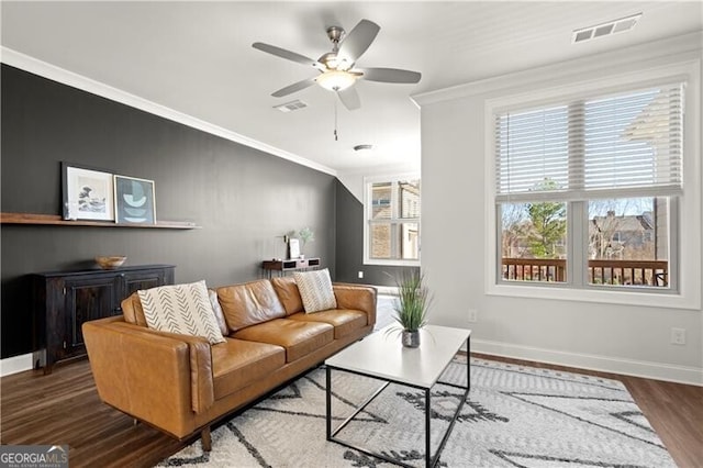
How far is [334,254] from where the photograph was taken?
7922mm

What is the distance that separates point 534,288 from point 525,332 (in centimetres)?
43

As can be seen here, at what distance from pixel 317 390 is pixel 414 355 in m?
0.91

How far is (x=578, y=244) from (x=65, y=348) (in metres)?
4.68

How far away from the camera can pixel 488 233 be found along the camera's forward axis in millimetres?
3486

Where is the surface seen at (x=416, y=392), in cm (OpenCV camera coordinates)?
(49, 118, 257)

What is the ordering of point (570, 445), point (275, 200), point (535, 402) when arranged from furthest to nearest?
point (275, 200) → point (535, 402) → point (570, 445)

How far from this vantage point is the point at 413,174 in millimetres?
7336

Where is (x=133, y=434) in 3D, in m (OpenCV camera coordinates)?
(-1.28, 1.18, 2.03)

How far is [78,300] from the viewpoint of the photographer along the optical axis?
308 cm

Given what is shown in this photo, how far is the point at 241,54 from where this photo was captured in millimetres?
2920

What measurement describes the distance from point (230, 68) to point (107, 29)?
923mm

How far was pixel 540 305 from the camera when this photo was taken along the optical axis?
3.27 m

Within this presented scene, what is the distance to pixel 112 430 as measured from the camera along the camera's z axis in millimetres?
2086

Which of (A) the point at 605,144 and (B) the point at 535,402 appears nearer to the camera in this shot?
(B) the point at 535,402

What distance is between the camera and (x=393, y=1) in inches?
90.0

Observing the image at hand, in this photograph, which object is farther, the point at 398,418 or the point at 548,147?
the point at 548,147

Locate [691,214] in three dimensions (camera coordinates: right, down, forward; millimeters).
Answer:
(2694, -152, 2742)

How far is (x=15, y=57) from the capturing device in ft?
9.50

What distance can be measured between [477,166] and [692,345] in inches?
89.1

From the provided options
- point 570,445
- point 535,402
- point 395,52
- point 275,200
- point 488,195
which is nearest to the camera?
point 570,445

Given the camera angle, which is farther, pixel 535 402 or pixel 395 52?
pixel 395 52

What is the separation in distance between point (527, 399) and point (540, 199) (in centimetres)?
182
